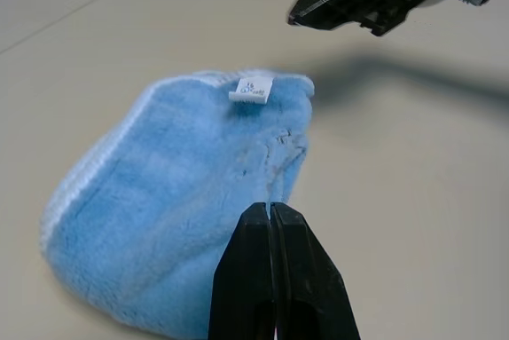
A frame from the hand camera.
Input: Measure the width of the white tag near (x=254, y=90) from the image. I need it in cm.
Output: 2.4 centimeters
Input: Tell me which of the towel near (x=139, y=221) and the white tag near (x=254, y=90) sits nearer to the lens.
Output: the towel
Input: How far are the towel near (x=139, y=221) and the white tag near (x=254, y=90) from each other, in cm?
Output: 11.9 centimeters
